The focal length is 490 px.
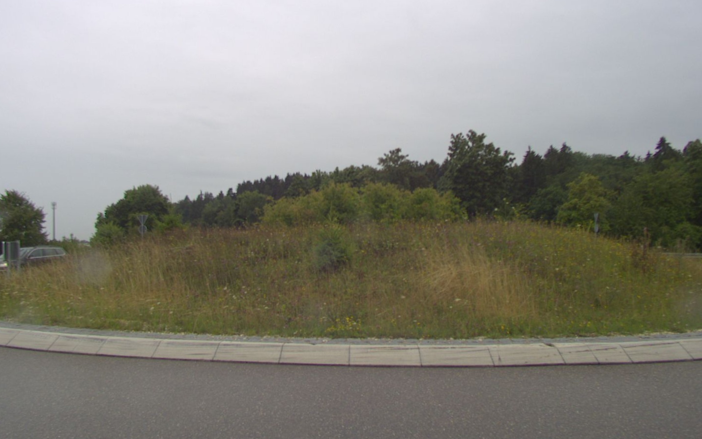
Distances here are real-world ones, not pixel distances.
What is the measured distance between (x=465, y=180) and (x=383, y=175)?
12.5 m

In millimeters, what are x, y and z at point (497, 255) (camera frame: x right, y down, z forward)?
(3103, 742, 10636)

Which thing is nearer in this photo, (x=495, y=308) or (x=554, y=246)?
(x=495, y=308)

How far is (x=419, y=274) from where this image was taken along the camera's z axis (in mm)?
9419

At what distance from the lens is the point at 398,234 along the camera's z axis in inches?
477

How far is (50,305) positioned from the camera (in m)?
8.26

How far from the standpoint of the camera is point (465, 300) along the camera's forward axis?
7.66m

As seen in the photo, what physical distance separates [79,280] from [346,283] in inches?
264

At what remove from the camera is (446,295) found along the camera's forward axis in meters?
8.39

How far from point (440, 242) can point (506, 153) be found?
38595 millimetres

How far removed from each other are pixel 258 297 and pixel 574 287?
5.68m

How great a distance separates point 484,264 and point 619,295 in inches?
86.1

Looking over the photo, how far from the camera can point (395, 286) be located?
912 centimetres

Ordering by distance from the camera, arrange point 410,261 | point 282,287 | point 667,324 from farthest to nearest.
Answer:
point 410,261 > point 282,287 > point 667,324

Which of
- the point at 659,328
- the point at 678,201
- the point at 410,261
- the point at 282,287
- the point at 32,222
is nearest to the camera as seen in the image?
the point at 659,328

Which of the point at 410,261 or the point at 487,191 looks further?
the point at 487,191

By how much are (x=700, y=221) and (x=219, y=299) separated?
5466 cm

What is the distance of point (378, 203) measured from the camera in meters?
15.4

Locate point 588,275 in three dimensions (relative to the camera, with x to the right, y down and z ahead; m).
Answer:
(4.16, 0.96, 8.91)

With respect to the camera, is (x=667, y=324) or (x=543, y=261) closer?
(x=667, y=324)

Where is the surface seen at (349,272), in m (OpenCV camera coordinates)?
(-0.03, 1.03, 9.74)

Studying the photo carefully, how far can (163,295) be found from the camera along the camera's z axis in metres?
8.90

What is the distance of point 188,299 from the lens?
28.4 ft
